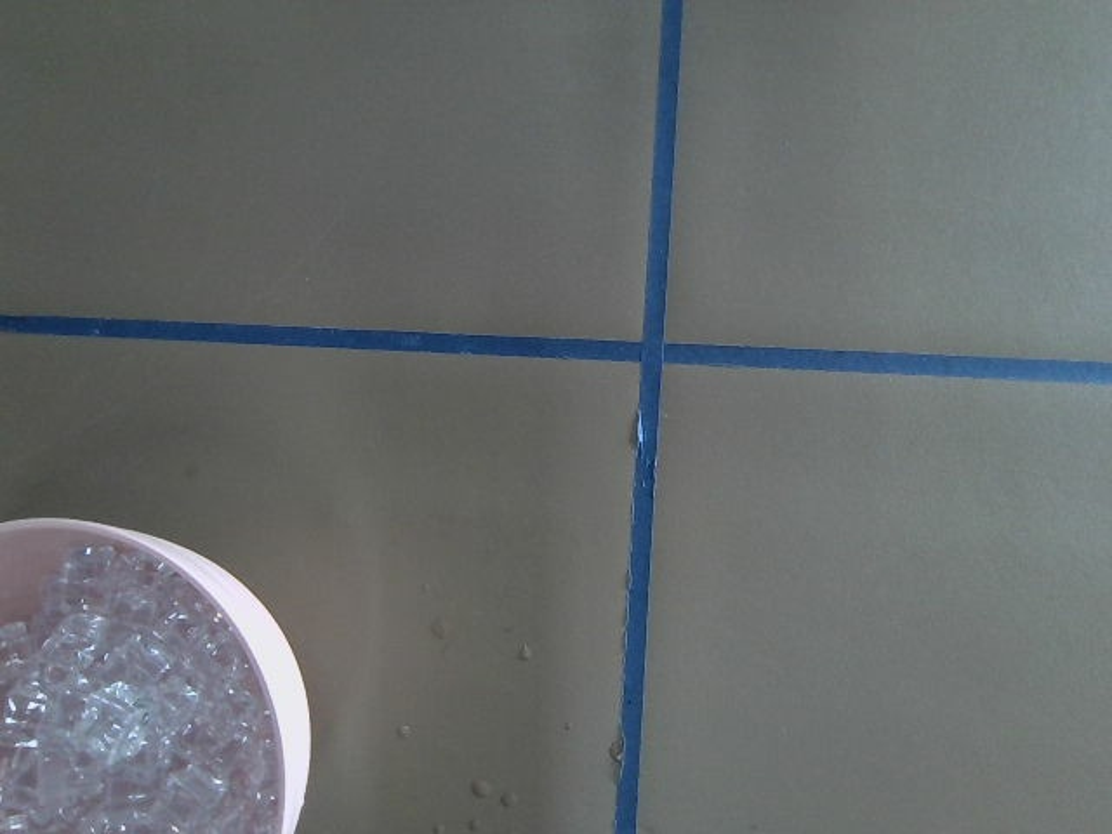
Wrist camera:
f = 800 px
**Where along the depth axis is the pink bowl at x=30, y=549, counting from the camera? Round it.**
35 centimeters.

